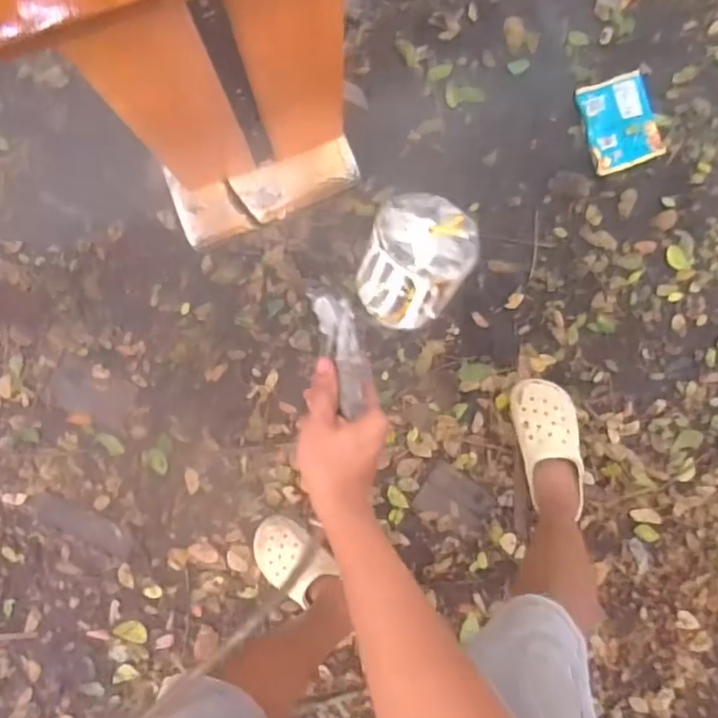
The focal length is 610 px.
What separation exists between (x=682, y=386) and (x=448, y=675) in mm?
888

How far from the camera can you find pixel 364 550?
459mm

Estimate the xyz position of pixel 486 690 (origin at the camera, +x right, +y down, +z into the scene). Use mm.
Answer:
(83, 215, 402)

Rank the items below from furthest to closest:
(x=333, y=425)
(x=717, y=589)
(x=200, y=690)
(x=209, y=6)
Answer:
(x=717, y=589)
(x=200, y=690)
(x=333, y=425)
(x=209, y=6)

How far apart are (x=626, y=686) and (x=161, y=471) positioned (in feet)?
2.960

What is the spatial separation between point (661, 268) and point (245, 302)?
0.772 metres

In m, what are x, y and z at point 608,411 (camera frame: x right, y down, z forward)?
(0.455, 0.095, 1.115)

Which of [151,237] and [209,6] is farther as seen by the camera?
[151,237]

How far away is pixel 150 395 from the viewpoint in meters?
1.115

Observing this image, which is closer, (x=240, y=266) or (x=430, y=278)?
(x=430, y=278)

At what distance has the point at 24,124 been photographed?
110.0cm

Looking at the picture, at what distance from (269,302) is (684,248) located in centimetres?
76.9

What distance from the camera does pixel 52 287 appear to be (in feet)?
3.671

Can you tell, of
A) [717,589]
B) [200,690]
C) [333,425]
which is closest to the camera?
[333,425]

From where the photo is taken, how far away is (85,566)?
3.653 ft

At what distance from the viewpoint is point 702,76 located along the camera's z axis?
109.6cm

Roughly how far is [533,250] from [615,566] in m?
0.584

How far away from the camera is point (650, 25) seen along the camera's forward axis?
1094mm

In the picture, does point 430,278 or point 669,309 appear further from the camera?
point 669,309

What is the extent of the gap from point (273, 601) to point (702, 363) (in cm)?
89.0

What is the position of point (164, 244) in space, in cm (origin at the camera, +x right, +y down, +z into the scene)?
(-36.3, -21.5, 112.3)

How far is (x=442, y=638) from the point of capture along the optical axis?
42.6cm

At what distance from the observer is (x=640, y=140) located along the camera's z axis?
109.9 cm
